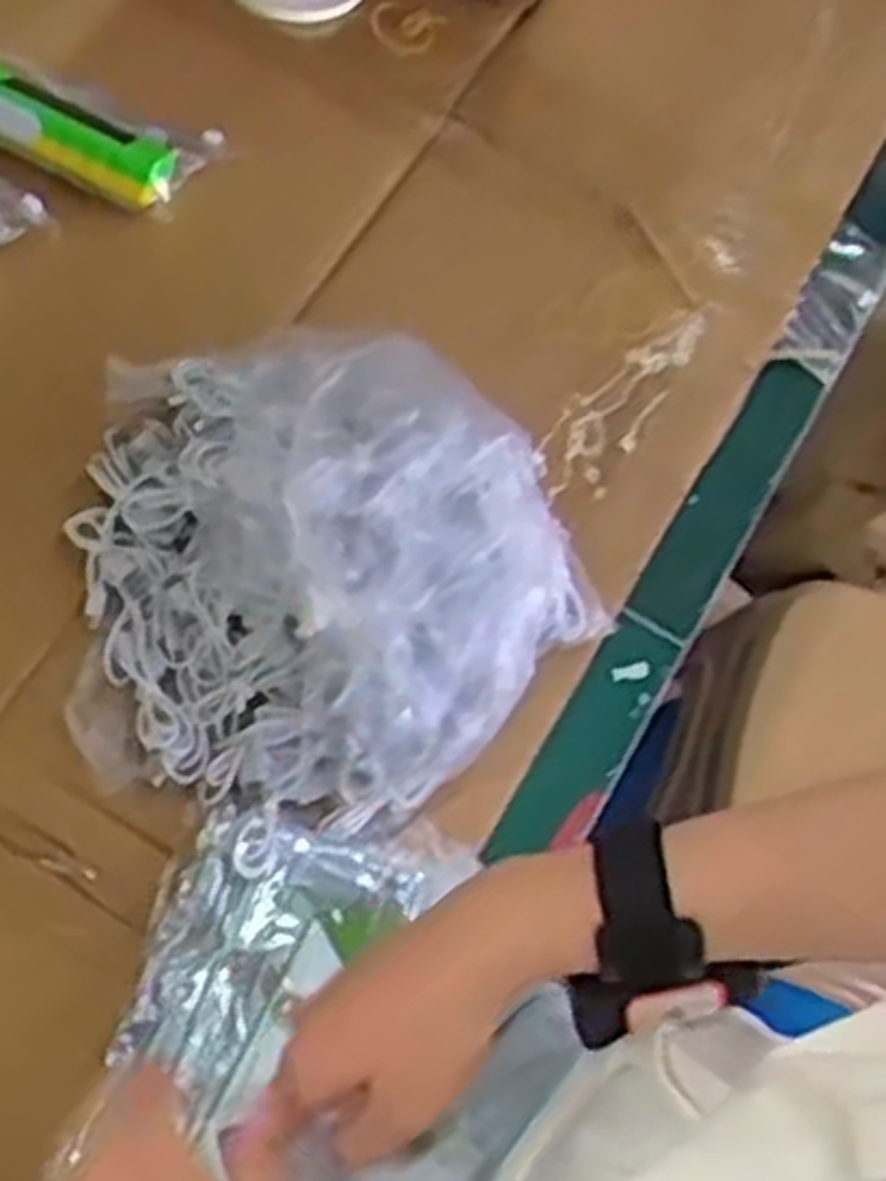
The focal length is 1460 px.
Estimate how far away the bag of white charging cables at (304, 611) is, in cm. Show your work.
Opposite edges: (84, 615), (607, 615)
Actual size ≈ 27.7 cm
Size in the image = 607 - 84 = 523 px
Distance = focal length × actual size / size in the image = 1460 × 27.7 / 523 = 77.3 cm
